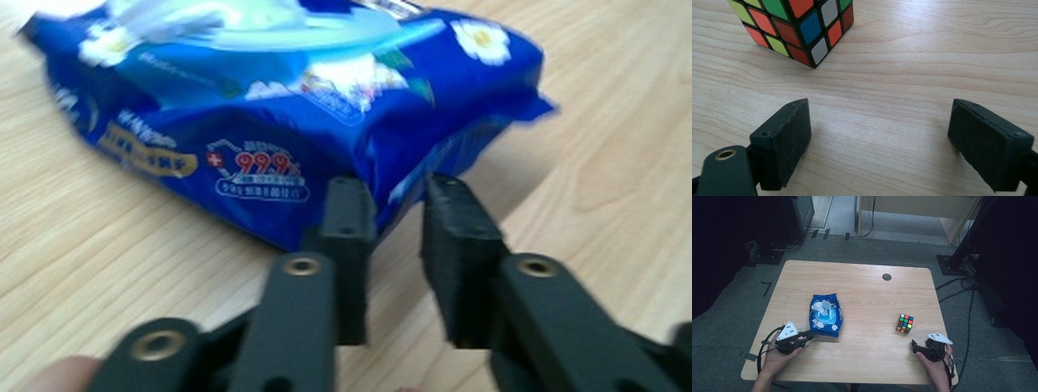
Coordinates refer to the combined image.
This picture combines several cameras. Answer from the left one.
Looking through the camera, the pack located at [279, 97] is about 0.119 metres away.
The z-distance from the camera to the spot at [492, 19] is 0.253 metres.
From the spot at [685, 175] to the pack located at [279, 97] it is 0.183 metres.
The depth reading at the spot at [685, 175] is 0.177 metres.
